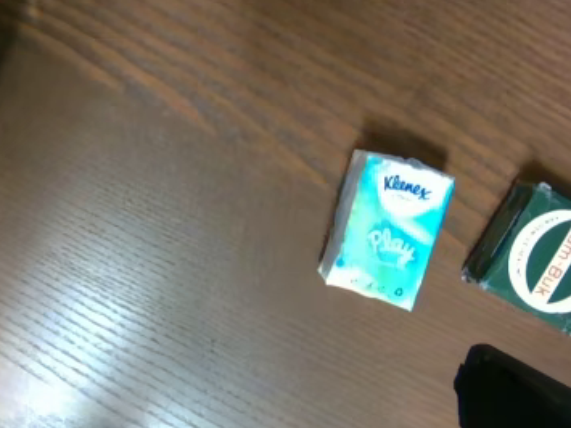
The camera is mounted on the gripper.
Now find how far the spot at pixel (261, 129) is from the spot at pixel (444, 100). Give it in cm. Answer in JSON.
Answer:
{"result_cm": 10.6}
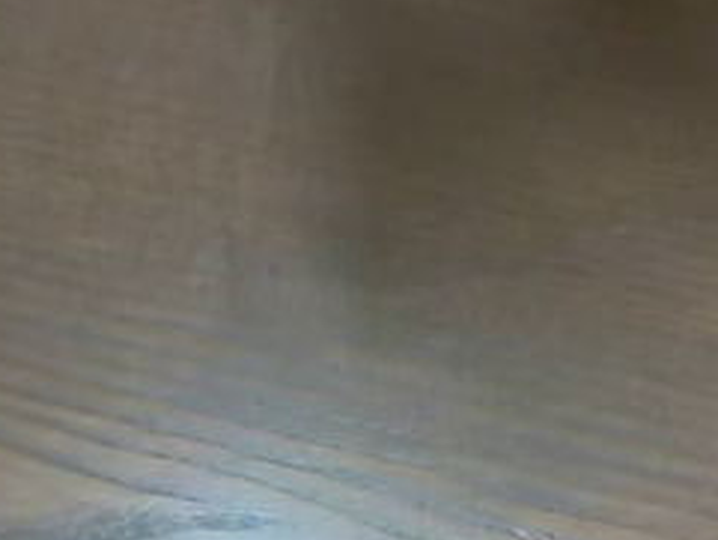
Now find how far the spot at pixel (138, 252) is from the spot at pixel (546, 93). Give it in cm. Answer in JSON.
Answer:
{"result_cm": 12.8}
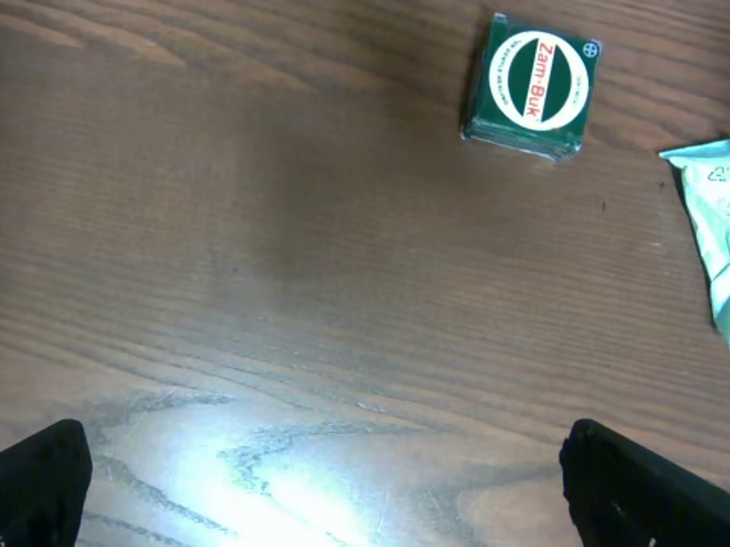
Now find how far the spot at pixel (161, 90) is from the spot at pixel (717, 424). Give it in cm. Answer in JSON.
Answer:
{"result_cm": 37.6}
